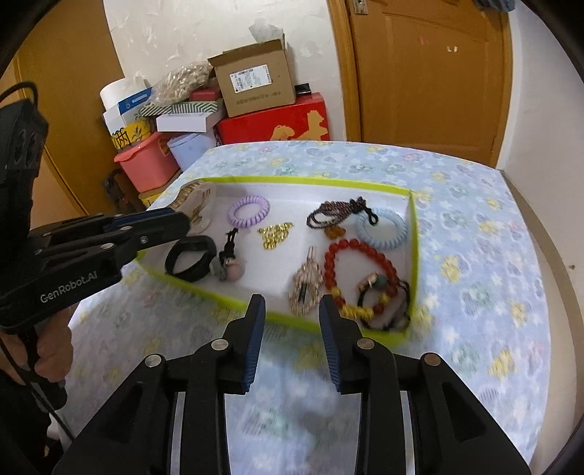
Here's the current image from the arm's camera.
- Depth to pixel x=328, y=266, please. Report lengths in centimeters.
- 19.0 centimeters
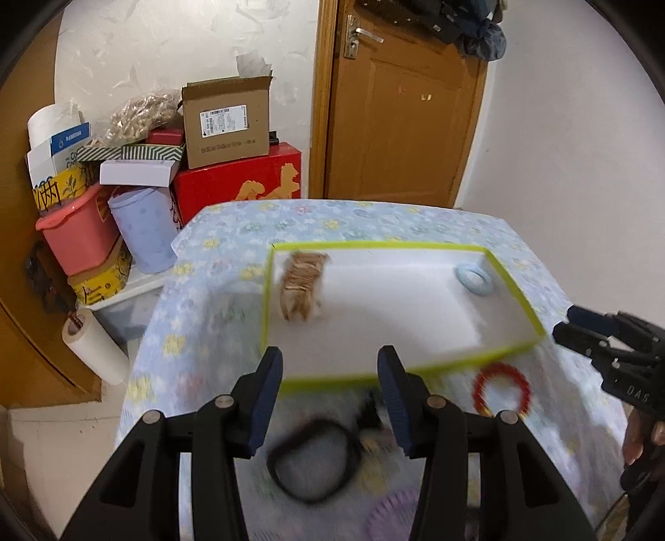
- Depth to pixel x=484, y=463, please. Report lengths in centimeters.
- 5.6 centimeters
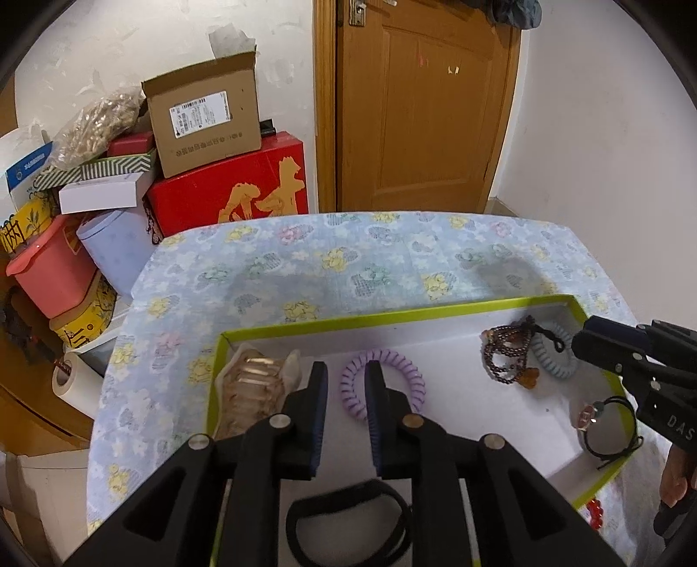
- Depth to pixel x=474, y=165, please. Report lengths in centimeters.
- 100.3 centimeters
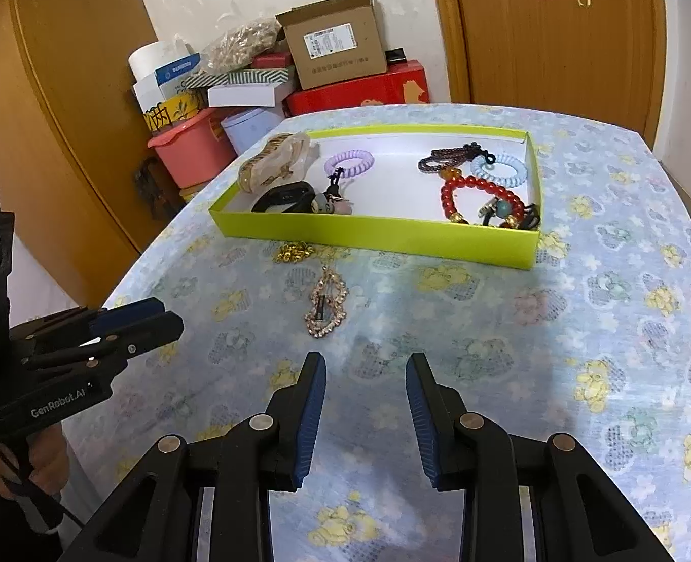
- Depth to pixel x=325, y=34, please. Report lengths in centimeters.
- 63.0 centimeters
